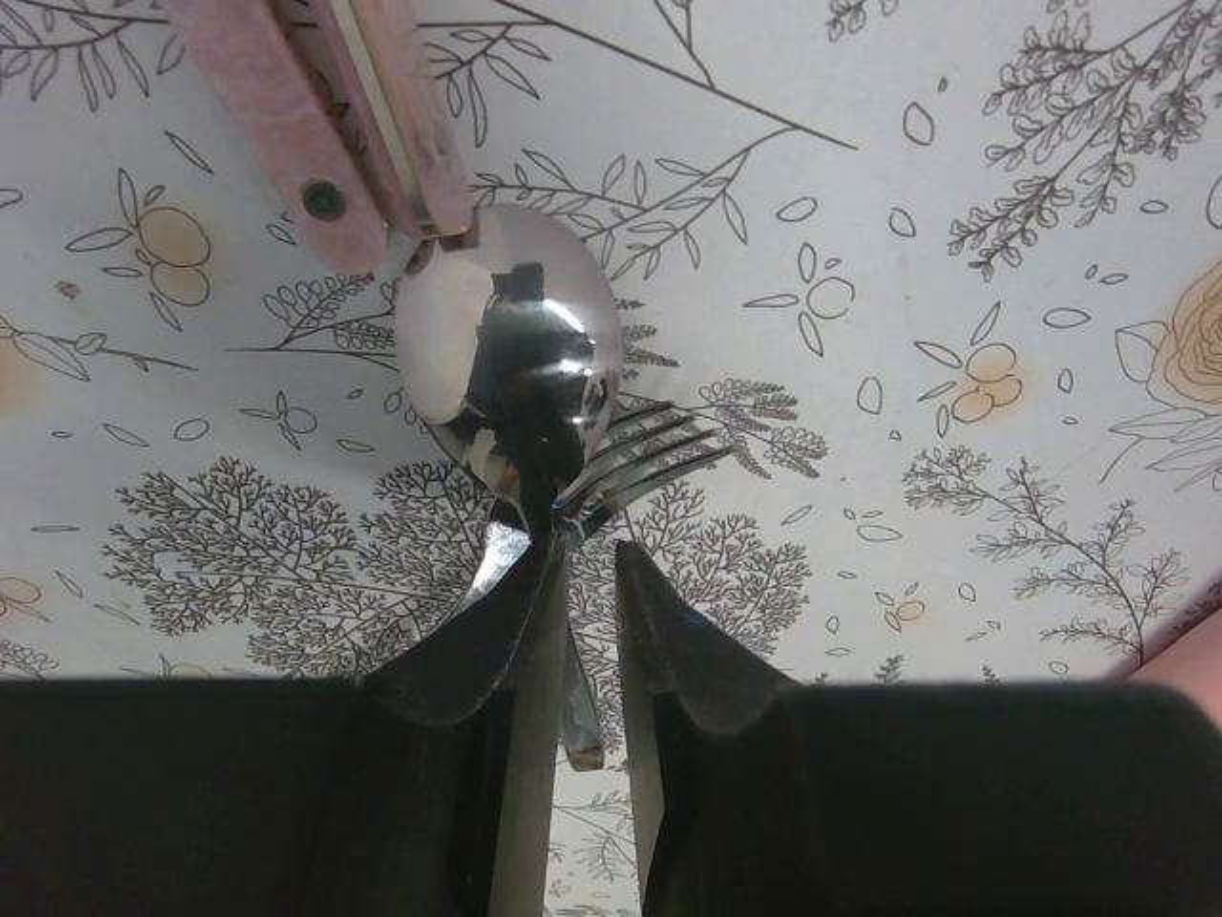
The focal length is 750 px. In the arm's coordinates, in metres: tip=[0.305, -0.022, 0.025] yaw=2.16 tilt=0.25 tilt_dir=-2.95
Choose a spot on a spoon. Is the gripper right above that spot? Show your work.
Spoon: at (506, 325)
Where the gripper would land: (587, 543)
Gap right in the image ≈ -0.013 m
Gap up in the image ≈ 0.051 m
Image right, in the arm's axes = (cos(yaw), sin(yaw)) = (cos(2.16), sin(2.16)) = (-0.556, 0.831)
Image up, in the arm's axes = (-sin(yaw), cos(yaw)) = (-0.831, -0.556)
Move = gap right · image right + gap up · image up = -0.013 · (-0.556, 0.831) + 0.051 · (-0.831, -0.556) = (-0.035, -0.039) m
Goal = tip + move = (0.305, -0.022) + (-0.035, -0.039) = (0.270, -0.061) m
Length of the move = √((-0.035)² + (-0.039)²) = 0.052 m
Lined up (within 0.02 m)? 0.052 ≥ 0.02, so no
